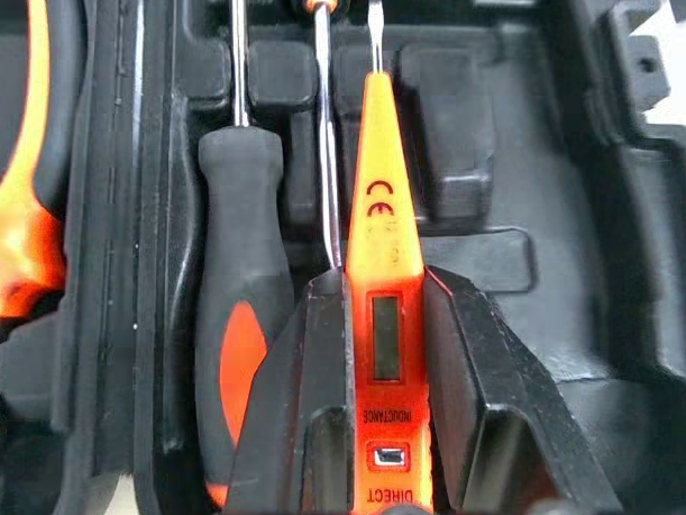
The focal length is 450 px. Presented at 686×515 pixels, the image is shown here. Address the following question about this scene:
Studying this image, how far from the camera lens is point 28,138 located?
0.346ft

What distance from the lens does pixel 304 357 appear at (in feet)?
0.224

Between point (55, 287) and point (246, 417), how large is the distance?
0.219ft

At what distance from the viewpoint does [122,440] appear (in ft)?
0.297

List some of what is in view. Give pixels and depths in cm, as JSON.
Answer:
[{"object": "orange tester screwdriver", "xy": [383, 270], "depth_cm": 9.0}, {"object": "black-and-orange screwdriver", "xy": [240, 326], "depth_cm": 9.5}]

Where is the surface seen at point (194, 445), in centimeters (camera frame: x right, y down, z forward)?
(-3.3, 4.2, 9.8)

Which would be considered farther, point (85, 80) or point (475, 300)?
point (85, 80)

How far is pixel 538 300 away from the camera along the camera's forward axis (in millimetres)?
122

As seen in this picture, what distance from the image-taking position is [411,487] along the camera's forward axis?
8.7cm

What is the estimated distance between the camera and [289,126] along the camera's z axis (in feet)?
0.385

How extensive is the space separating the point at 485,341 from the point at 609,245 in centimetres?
8.1

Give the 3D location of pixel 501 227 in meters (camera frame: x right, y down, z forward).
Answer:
(0.045, -0.009, 0.127)

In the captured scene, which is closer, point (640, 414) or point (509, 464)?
point (509, 464)

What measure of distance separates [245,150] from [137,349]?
5.1 cm

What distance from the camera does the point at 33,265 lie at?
98mm

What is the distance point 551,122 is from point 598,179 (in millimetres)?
23

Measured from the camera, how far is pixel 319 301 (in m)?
0.084

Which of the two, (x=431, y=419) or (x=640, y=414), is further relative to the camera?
(x=640, y=414)
